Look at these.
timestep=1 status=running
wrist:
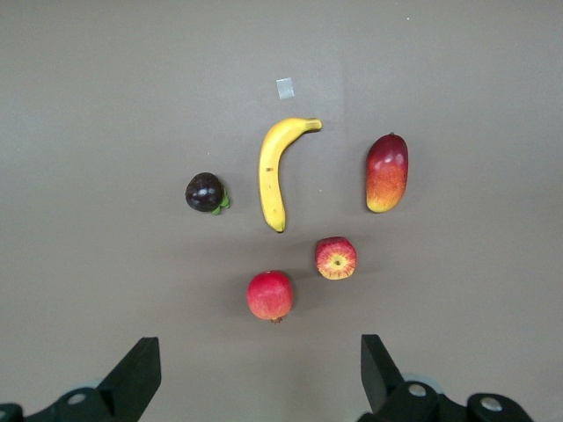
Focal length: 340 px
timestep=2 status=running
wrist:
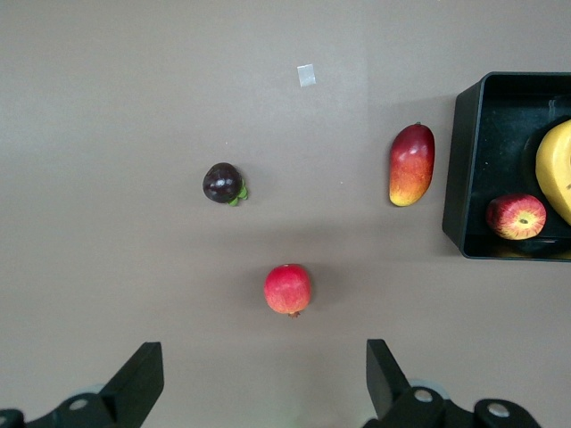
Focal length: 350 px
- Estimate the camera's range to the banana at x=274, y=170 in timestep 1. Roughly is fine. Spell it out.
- Twenty-one inches.
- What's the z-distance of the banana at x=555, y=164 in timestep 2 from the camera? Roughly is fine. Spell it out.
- Nineteen inches.
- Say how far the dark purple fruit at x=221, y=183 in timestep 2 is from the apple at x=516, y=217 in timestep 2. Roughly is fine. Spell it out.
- Seventeen inches.
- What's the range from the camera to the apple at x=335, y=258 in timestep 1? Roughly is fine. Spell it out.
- Twenty-one inches.
